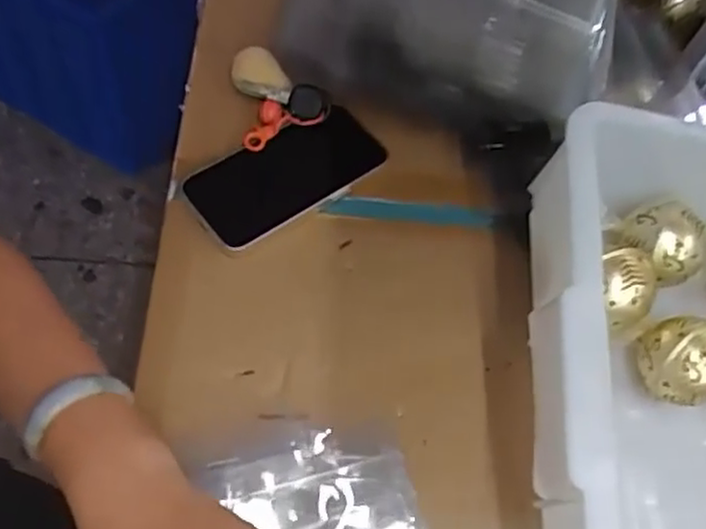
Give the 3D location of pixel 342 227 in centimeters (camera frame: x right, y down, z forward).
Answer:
(-0.7, -2.7, 50.6)

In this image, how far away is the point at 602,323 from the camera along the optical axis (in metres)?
0.34

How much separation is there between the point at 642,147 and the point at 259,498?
305 mm

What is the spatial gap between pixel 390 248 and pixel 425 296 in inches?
1.88

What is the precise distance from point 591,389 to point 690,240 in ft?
0.58

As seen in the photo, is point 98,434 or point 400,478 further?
point 400,478

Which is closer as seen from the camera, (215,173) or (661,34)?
(215,173)

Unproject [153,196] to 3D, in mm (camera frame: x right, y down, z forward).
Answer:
(-385, -131, 1332)

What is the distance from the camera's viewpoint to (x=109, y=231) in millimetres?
1313

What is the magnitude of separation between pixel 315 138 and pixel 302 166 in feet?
0.10

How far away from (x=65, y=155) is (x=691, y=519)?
4.176 feet

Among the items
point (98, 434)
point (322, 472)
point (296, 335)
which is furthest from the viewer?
point (296, 335)

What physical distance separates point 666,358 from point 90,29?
1.10 meters

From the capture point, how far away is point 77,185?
135.2 centimetres

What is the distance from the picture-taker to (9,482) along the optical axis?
0.57m

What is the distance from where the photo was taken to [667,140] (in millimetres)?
412

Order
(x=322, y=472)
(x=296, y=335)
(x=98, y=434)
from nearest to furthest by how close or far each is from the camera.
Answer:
(x=98, y=434) → (x=322, y=472) → (x=296, y=335)

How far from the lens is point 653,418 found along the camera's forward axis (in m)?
0.44

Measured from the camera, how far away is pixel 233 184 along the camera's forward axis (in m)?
0.48

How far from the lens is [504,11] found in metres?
0.45

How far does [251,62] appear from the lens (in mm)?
515

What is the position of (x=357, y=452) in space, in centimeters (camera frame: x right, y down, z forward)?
(0.3, 11.3, 41.6)
